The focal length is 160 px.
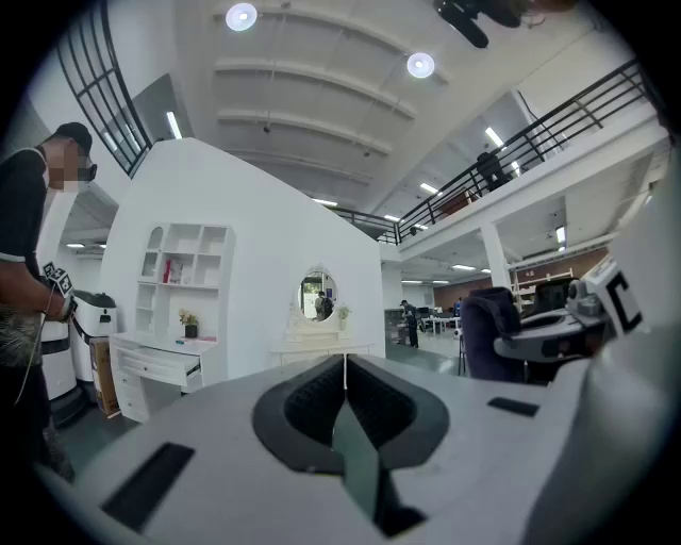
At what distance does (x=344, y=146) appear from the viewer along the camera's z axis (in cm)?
452.5

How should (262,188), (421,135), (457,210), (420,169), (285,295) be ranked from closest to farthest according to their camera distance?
(285,295), (262,188), (457,210), (421,135), (420,169)

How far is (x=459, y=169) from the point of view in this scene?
4.135 m

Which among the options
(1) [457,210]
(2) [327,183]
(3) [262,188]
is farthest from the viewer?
(2) [327,183]

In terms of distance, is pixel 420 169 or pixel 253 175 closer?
pixel 253 175

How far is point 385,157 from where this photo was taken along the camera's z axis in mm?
4924

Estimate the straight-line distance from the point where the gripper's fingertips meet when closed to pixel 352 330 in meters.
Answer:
1.853

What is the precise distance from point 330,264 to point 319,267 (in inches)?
6.30

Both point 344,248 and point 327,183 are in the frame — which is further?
point 327,183

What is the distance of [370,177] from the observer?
230.72 inches

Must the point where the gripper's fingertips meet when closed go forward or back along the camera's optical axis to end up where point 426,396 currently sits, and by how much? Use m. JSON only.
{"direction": "back", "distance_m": 0.056}

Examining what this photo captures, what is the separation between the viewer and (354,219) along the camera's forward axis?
4396 mm

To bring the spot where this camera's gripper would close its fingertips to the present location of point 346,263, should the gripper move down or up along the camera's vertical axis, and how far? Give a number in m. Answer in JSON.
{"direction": "up", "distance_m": 0.171}

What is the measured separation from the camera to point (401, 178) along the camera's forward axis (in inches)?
178.38

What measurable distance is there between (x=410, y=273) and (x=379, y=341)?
171.73 inches

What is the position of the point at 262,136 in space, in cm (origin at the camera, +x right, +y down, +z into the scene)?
(-250.4, -424.8, 380.2)

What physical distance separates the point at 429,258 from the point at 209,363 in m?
5.456

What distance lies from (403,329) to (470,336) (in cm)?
515.8

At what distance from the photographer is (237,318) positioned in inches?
59.25

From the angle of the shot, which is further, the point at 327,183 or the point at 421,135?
the point at 327,183

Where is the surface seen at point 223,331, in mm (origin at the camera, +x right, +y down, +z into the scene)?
(-1209, 605, 1364)

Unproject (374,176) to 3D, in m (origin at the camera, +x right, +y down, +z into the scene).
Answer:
(1.272, -3.895, 5.839)

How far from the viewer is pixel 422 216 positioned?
3937 millimetres

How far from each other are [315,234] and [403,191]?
4946 millimetres

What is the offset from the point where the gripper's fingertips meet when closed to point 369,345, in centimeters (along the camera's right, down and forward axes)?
(25.6, 65.3, 134.9)

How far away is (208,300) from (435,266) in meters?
5.960

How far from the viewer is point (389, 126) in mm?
3827
